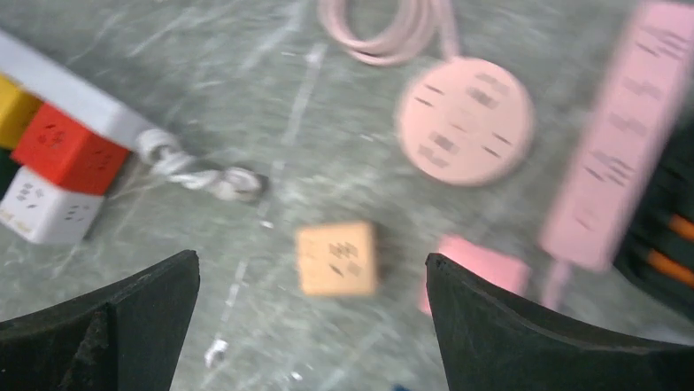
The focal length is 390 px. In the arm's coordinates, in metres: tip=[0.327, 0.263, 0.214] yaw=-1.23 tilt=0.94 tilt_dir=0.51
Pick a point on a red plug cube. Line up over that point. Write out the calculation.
Red plug cube: at (66, 154)
Going straight down, the gripper lands at: (361, 246)
Gap right in the picture ≈ -0.254 m
Gap up in the picture ≈ 0.075 m
Picture right, in the arm's axes = (cos(yaw), sin(yaw)) = (cos(-1.23), sin(-1.23)) = (0.334, -0.942)
Picture up, in the arm's axes = (-sin(yaw), cos(yaw)) = (0.942, 0.334)
Move = gap right × picture right + gap up × picture up = -0.254 × (0.334, -0.942) + 0.075 × (0.942, 0.334) = (-0.014, 0.264) m
Target = tip + move = (0.327, 0.263) + (-0.014, 0.264) = (0.313, 0.527) m
Distance to move = √((-0.014)² + 0.264²) = 0.264 m
Already lined up (within 0.02 m)? 0.264 ≥ 0.02, so no
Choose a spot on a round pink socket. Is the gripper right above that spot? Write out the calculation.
Round pink socket: at (466, 119)
Going straight down, the gripper lands at: (361, 246)
Gap right in the picture ≈ 0.079 m
Gap up in the picture ≈ 0.099 m
Picture right, in the arm's axes = (cos(yaw), sin(yaw)) = (cos(-1.23), sin(-1.23)) = (0.334, -0.942)
Picture up, in the arm's axes = (-sin(yaw), cos(yaw)) = (0.942, 0.334)
Move = gap right × picture right + gap up × picture up = 0.079 × (0.334, -0.942) + 0.099 × (0.942, 0.334) = (0.120, -0.041) m
Target = tip + move = (0.327, 0.263) + (0.120, -0.041) = (0.447, 0.222) m
Distance to move = √(0.120² + (-0.041)²) = 0.127 m
Lined up (within 0.02 m)? 0.127 ≥ 0.02, so no
